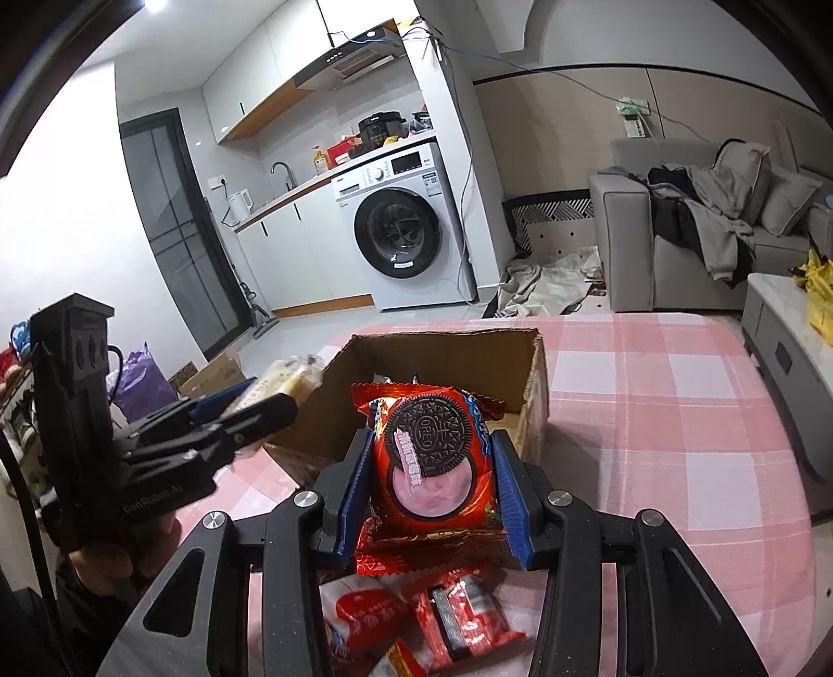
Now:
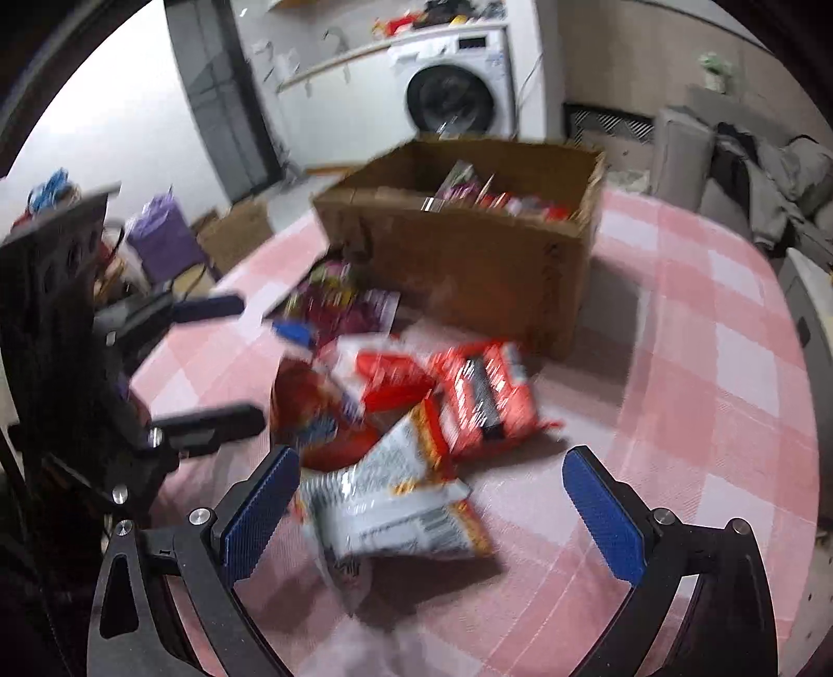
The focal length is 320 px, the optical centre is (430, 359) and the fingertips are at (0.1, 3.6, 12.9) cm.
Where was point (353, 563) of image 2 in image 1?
out of view
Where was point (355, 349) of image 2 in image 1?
[334, 594]
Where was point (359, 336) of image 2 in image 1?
[335, 579]
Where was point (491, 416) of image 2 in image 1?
[457, 641]
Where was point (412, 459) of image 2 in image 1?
out of view
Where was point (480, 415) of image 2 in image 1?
[447, 641]
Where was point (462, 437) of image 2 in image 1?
[436, 659]
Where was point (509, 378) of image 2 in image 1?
[468, 609]
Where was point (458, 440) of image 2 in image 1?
[434, 660]
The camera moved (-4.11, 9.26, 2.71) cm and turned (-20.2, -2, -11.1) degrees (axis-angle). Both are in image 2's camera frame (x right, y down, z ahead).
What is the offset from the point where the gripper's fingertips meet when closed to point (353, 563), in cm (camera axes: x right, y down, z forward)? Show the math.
Same point in image 1: out of view, so can't triangulate
Depth by eye: about 12.5 cm
Right of the camera: about -3.6 cm
Down from the camera: about 9.6 cm
From the fingertips = (right, down, depth) - fingertips = (-3.6, 9.6, 12.5) - (0.1, 3.6, 12.9) = (-3.7, 6.0, -0.4) cm
Between the fingers? no
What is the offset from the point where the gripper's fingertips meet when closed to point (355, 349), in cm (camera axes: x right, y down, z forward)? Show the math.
Same point in image 1: (334, 594)
Lens distortion: too large to triangulate
Depth by eye: about 20.1 cm
Right of the camera = (x - centre x) * depth / focal length = (355 - 430) * 20.1 / 320 = -4.7 cm
Down from the camera = (y - centre y) * depth / focal length = (349 - 359) * 20.1 / 320 = -0.6 cm
From the fingertips = (right, down, depth) - fingertips = (-4.7, -0.6, 20.1) - (0.1, 3.6, 12.9) = (-4.8, -4.2, 7.2) cm
Between the fingers? no
